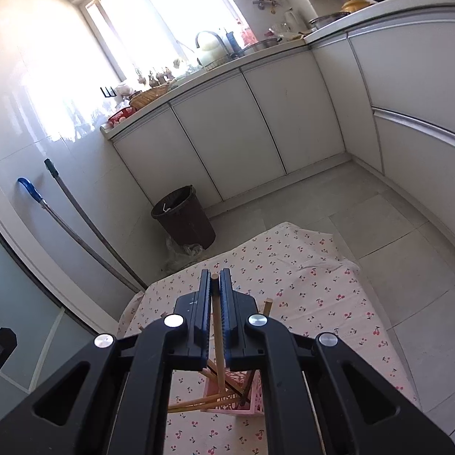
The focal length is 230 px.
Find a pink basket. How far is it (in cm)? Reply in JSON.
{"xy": [253, 408], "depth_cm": 20.1}
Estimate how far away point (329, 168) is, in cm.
119.6
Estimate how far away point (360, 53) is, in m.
0.50
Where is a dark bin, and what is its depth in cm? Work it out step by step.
Position in the image: (180, 214)
Opposite edges: (166, 230), (204, 213)
Apparent size = sqrt((204 - 166)**2 + (230 - 213)**2) = 42 px
Real size ~ 20.9 cm
Distance = focal length * real size / apparent size = 230 * 20.9 / 42 = 114.5 cm
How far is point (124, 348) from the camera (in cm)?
7.1
